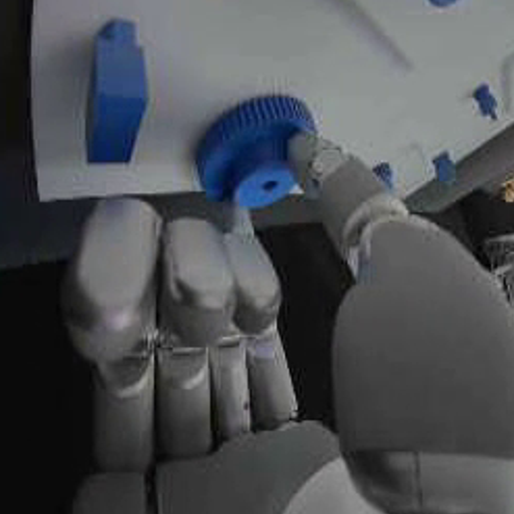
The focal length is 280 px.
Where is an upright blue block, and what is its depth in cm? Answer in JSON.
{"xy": [119, 88], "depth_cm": 5.1}
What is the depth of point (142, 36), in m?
0.07
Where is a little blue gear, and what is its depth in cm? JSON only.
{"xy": [250, 155], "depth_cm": 11.6}
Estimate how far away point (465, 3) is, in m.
0.09
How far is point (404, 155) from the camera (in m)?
0.23
